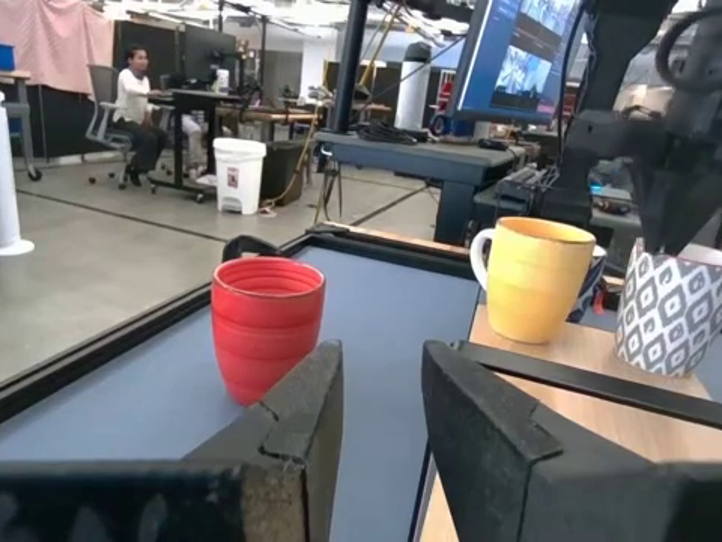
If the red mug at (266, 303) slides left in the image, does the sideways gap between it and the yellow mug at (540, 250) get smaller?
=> No.
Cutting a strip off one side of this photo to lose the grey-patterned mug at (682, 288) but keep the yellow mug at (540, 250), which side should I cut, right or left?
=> Right.
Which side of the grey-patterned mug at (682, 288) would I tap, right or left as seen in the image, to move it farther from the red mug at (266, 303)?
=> Left.
